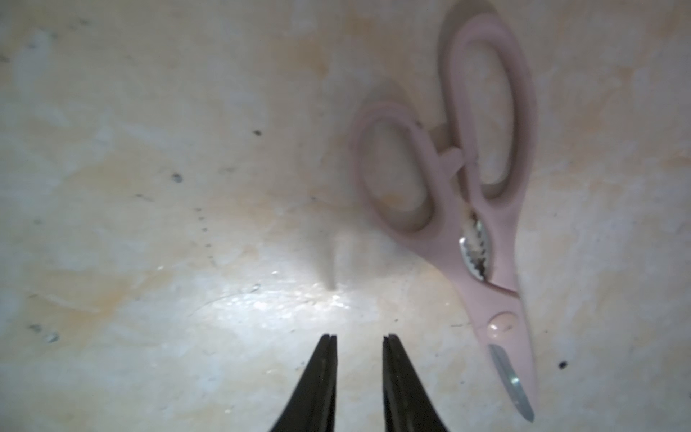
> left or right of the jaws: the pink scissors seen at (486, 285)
Right
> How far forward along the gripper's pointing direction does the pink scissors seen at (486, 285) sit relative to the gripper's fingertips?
2.6 cm
